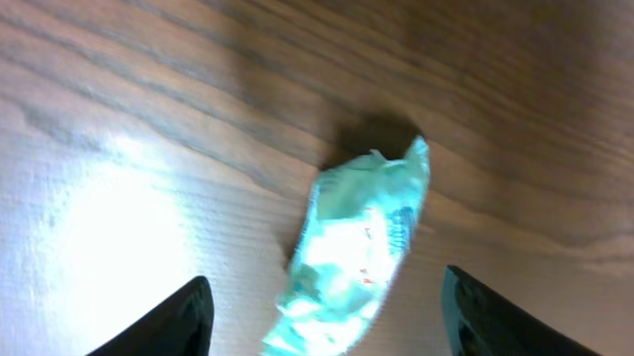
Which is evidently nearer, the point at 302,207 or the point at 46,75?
the point at 46,75

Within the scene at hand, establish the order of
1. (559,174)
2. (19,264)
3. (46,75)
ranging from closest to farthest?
(46,75) < (19,264) < (559,174)

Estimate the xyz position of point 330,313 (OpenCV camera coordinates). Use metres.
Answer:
(0.006, 0.061, 0.150)

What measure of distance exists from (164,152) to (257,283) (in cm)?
8.6

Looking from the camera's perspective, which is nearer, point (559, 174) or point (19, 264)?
point (19, 264)

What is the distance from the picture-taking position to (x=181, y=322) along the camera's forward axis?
2.86 inches

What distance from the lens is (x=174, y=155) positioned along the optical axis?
0.487ft

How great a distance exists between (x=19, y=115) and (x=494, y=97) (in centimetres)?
22.0

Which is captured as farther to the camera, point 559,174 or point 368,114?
point 559,174

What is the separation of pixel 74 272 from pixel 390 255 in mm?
147

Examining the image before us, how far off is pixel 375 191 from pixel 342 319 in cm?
6.1

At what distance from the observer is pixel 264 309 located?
0.630 feet

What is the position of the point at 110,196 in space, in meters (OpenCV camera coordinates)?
(-0.092, 0.008, 0.148)

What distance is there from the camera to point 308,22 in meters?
0.14

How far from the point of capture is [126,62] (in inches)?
5.14

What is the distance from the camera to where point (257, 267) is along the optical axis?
180 mm

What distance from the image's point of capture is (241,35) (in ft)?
0.45

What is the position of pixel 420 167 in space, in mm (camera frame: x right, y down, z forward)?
(49, -5, 157)

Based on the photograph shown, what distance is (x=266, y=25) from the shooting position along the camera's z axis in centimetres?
13.9

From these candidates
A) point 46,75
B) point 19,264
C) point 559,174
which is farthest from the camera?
point 559,174

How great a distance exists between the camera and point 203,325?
0.285ft

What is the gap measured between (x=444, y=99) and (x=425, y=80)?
0.01 m
